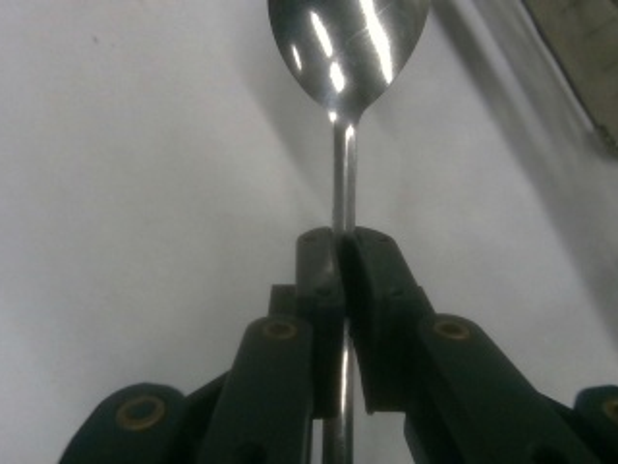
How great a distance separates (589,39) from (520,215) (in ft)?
0.164

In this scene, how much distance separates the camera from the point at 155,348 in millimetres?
133

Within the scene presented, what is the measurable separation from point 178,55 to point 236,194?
1.81 inches

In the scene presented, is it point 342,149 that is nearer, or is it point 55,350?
point 342,149

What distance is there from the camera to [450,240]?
0.130 m

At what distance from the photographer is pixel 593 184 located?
129mm

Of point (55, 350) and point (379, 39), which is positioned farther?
point (55, 350)

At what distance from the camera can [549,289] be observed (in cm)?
13.1

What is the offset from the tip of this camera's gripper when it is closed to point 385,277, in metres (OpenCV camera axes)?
(0.007, 0.000, -0.030)

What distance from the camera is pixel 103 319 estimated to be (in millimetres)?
132

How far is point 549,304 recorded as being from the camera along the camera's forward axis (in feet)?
0.431

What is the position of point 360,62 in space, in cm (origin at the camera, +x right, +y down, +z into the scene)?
(1.1, -3.6, 8.9)

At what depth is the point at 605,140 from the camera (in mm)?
125

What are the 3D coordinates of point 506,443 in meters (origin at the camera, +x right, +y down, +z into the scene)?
(0.023, 0.024, 0.048)

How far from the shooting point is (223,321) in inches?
5.20

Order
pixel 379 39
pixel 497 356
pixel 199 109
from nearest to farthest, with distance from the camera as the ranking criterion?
pixel 497 356, pixel 379 39, pixel 199 109

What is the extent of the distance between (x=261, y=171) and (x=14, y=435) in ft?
0.387

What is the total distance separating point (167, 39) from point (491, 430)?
0.427ft

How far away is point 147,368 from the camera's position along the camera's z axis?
0.133m

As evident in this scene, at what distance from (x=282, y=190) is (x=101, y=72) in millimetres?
67

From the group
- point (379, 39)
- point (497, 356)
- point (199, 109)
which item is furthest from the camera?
point (199, 109)

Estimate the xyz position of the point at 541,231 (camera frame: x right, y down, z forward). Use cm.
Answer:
(7.2, 0.0, 13.0)

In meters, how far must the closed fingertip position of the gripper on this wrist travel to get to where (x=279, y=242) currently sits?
0.025

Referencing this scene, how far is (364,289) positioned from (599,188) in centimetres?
9.4

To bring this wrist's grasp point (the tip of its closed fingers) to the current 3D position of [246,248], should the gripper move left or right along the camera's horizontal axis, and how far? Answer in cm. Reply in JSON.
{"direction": "left", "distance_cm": 2.7}

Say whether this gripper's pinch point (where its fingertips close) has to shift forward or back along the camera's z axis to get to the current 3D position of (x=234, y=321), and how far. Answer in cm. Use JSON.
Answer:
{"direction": "forward", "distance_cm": 2.0}

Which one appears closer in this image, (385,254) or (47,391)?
(385,254)
